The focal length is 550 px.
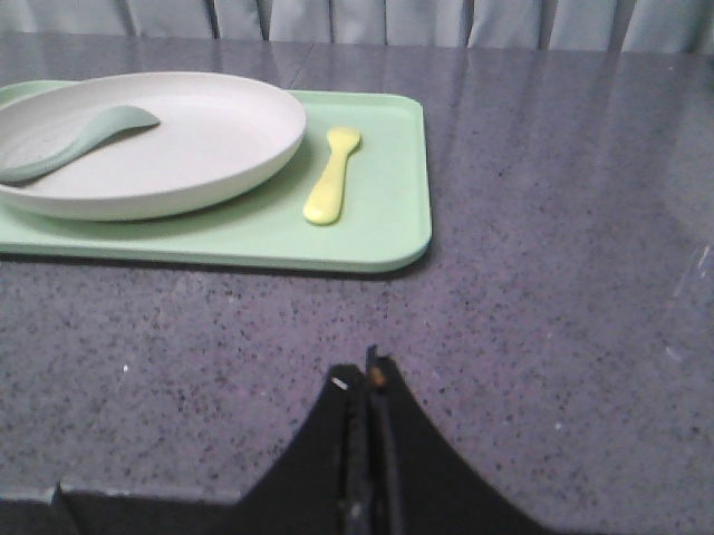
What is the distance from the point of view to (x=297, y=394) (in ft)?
0.739

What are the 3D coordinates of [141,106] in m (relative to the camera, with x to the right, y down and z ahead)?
(-0.177, -0.123, 0.460)

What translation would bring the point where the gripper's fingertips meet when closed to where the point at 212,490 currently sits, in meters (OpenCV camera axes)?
(-0.051, 0.049, 0.073)

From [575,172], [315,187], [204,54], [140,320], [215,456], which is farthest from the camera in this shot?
[204,54]

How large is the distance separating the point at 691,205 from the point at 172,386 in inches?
13.19

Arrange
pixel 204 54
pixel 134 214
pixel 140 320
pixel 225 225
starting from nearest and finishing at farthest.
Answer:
pixel 140 320 → pixel 134 214 → pixel 225 225 → pixel 204 54

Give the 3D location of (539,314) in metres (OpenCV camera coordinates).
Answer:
(0.090, 0.029, 0.268)

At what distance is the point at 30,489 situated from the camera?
7.45 inches

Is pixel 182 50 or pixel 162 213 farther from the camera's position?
pixel 182 50

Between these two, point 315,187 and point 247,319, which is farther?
point 315,187

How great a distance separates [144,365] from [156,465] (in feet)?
0.173

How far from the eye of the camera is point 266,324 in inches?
10.20

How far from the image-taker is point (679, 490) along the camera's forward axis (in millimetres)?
193

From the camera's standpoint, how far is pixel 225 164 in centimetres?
39.6

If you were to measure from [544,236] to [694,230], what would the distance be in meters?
0.094

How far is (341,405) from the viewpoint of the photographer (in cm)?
9.3

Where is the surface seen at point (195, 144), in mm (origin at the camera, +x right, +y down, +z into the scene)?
(-121, -85, 422)

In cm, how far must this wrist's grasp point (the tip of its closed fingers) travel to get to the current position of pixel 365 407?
2.3

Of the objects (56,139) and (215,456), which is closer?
(215,456)

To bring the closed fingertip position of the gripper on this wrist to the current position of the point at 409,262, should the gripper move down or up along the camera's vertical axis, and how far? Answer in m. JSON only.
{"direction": "up", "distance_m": 0.028}

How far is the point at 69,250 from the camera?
29.2 centimetres

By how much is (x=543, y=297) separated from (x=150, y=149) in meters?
0.296

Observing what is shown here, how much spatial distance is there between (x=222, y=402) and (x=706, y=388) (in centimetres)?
20.0

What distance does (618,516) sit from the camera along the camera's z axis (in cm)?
18.5

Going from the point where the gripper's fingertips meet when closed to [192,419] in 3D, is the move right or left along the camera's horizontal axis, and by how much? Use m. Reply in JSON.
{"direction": "left", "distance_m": 0.065}

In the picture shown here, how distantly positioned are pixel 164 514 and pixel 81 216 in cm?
17.8

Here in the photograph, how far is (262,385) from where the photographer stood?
229 millimetres
